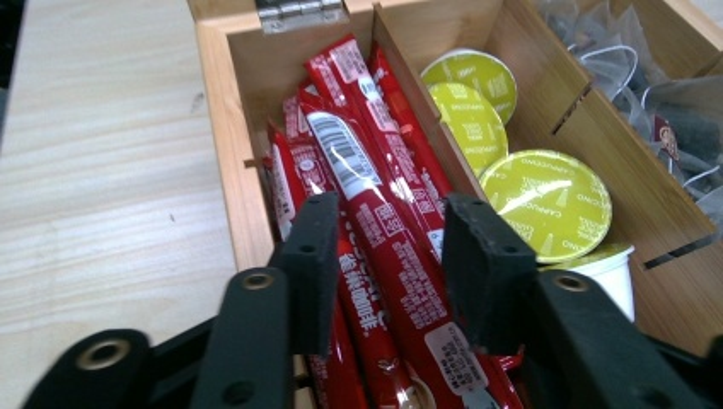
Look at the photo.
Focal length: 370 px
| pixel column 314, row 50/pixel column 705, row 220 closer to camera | pixel column 705, row 220 |
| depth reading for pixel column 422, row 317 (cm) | 10 |
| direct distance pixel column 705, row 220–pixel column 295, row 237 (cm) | 14 |
